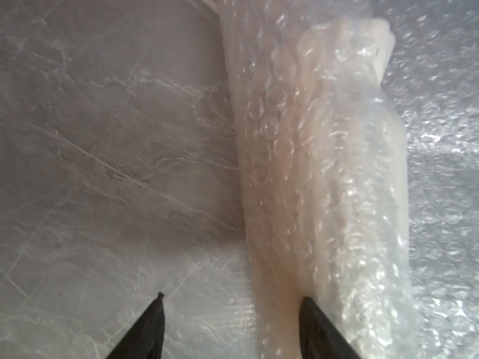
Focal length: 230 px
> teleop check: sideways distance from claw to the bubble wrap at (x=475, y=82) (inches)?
5.8 inches to the right
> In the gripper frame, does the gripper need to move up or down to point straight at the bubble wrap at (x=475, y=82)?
up
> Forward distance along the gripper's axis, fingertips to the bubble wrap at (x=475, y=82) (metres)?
roughly 0.088 metres
